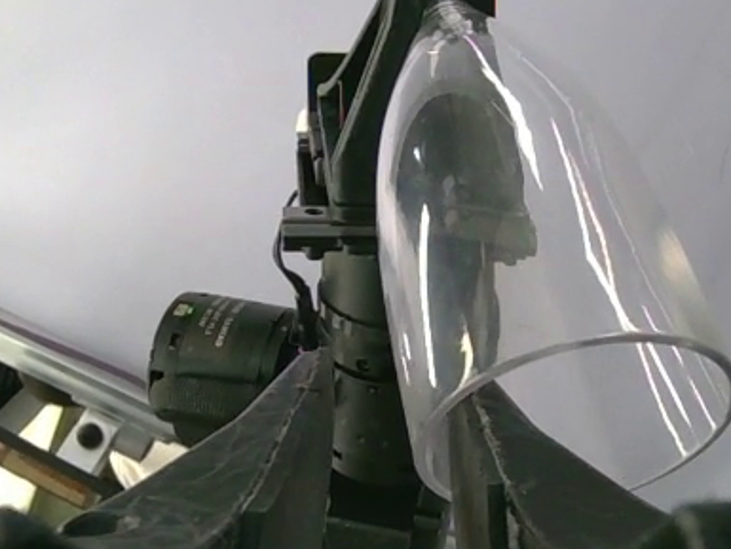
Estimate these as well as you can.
The spot at 52,223 — depth? Round it.
0.71 m
Note to self: check how much farther the spot at 232,109 is from the camera than the spot at 302,373. Round it.
0.51 m
From the camera, how far is the spot at 644,130? Round it.
0.59 m
Please tell me whether the spot at 299,415 or the spot at 270,215 is farther from the camera.
The spot at 270,215
From the camera's point of view, is the spot at 354,202 more than 0.4 m away? Yes or no?
No
So how far is the spot at 299,415 from the spot at 354,202? Round it.
0.14 m
